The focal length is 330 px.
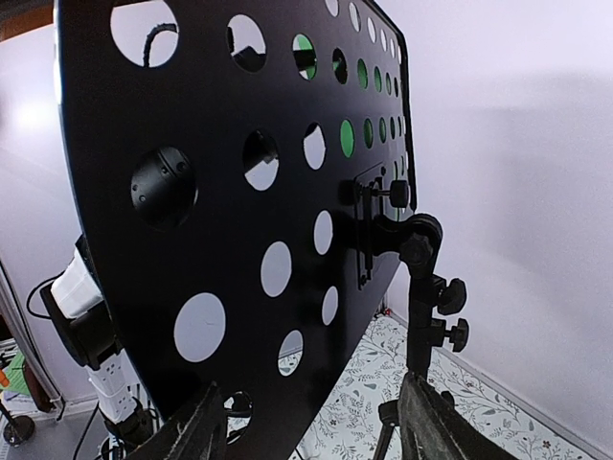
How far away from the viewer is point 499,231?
563 mm

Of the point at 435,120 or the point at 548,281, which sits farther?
the point at 435,120

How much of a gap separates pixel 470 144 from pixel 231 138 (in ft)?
1.983

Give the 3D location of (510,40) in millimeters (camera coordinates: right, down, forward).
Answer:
(344, -317, 416)

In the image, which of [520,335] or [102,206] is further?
[520,335]

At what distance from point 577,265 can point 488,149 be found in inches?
10.60

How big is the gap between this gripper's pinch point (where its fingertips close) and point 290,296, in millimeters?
50

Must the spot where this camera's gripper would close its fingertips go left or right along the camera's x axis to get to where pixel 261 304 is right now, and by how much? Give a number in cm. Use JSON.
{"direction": "left", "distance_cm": 1.9}

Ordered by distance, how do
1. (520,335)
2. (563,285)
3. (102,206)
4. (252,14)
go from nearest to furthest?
(102,206), (252,14), (563,285), (520,335)

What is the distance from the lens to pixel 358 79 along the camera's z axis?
19.6 centimetres

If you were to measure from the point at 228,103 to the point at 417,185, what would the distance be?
0.721 m

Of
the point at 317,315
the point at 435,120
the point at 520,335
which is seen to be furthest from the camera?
the point at 435,120

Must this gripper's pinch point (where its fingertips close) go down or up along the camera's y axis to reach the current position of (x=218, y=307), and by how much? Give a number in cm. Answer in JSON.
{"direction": "up", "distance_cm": 2.7}

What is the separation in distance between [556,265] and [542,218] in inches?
3.43

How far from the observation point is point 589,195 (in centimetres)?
37.3

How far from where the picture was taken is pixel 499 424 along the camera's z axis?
0.502 meters

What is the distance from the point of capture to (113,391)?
43.3 cm

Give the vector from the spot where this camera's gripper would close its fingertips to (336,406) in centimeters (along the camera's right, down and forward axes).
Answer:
(6.2, 34.2, 55.3)

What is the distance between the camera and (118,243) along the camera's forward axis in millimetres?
67

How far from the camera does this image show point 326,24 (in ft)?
0.508

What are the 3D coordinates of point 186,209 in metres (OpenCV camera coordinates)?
(-0.034, -0.005, 0.087)

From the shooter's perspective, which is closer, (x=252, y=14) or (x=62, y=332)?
(x=252, y=14)

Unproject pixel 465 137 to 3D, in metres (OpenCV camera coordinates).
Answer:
(0.315, -0.180, 0.582)

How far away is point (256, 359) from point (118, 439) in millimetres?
683

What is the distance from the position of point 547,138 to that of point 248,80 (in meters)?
0.528

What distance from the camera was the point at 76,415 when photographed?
61.5 cm

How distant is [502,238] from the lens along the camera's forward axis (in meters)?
0.558
